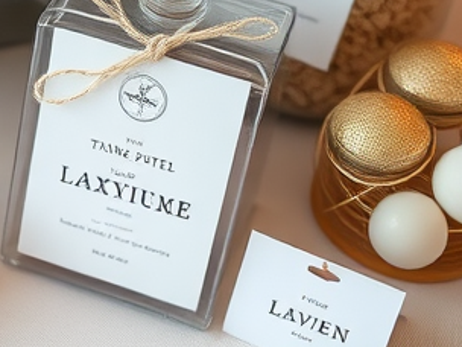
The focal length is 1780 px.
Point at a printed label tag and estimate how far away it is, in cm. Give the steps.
Location: (132, 172)
Edges: (113, 285), (151, 66)
Apparent span = sqrt((151 - 113)^2 + (285 - 66)^2) = 222 px
True span ≈ 7.7 cm
Distance from the camera = focal length * true span / apparent span = 1780 * 7.7 / 222 = 61.7 cm
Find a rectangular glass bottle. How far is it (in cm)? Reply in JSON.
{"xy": [140, 127], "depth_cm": 61.0}
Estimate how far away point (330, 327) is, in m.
0.621
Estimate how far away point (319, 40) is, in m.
0.675
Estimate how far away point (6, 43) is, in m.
0.758
